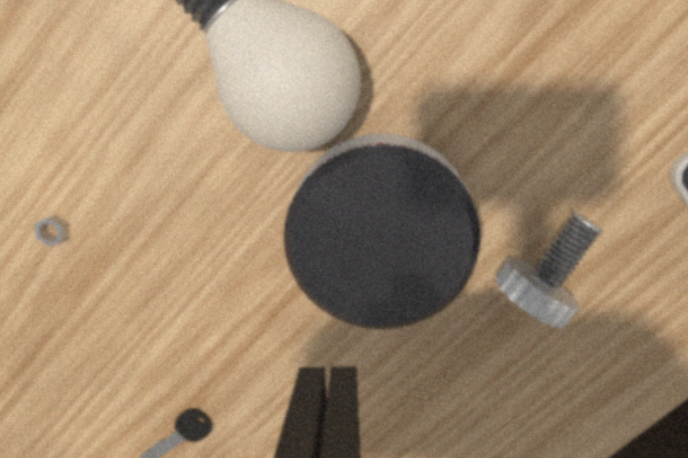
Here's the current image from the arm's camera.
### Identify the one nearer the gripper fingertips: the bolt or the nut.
bolt

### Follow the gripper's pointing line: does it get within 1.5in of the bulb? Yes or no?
No.

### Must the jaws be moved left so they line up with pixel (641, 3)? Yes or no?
No.

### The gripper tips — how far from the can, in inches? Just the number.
4.8

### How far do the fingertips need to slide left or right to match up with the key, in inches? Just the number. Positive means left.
3.7

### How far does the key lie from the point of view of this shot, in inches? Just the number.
12.2

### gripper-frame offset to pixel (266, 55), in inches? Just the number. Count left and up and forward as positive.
[1.1, 2.5, 4.1]

